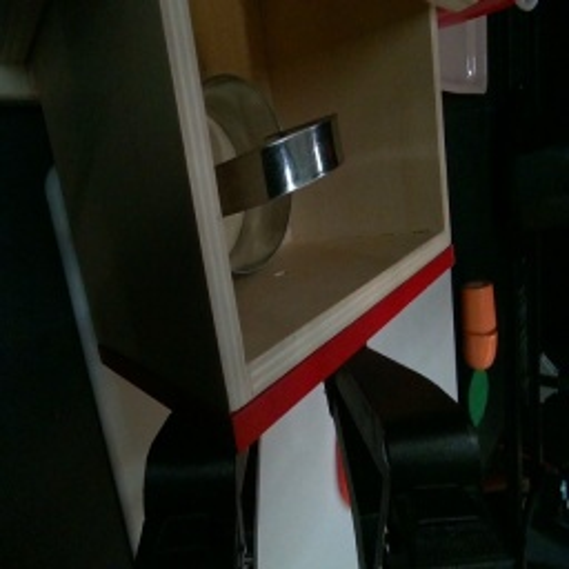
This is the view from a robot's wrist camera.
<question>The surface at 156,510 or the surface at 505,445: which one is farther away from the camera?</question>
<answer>the surface at 505,445</answer>
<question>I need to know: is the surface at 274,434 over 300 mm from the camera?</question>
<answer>nope</answer>
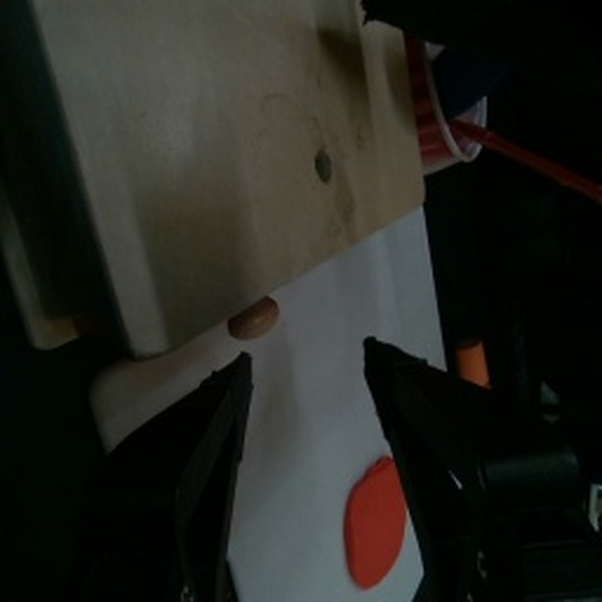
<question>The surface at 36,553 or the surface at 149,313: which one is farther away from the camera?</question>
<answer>the surface at 36,553</answer>
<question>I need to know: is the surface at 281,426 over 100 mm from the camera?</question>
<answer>yep</answer>
